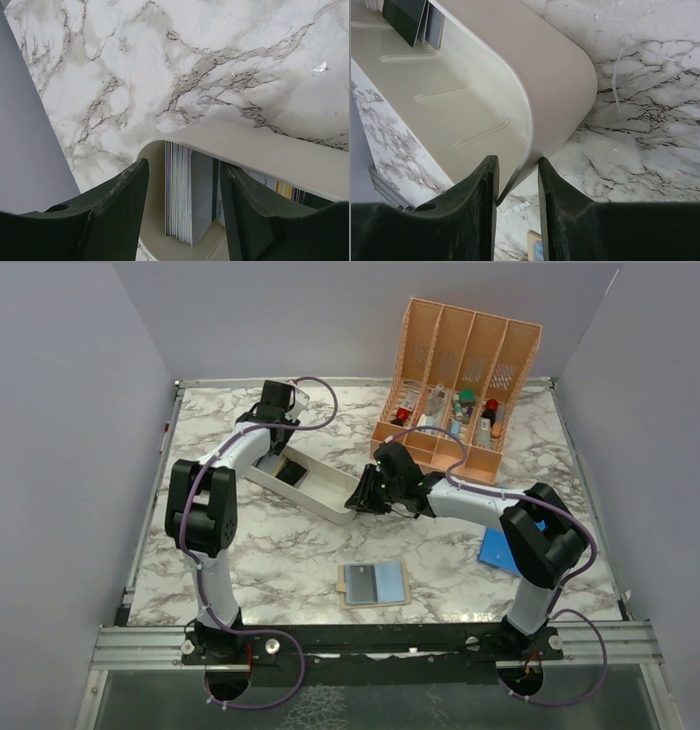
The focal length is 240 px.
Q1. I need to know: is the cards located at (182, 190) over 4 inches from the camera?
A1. yes

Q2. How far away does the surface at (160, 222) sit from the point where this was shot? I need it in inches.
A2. approx. 7.5 inches

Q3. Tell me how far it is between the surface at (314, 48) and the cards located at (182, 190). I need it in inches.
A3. approx. 5.4 inches

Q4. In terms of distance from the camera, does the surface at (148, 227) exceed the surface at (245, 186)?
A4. yes

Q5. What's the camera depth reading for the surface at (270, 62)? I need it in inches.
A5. approx. 6.8 inches

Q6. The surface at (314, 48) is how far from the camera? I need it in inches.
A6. approx. 6.0 inches

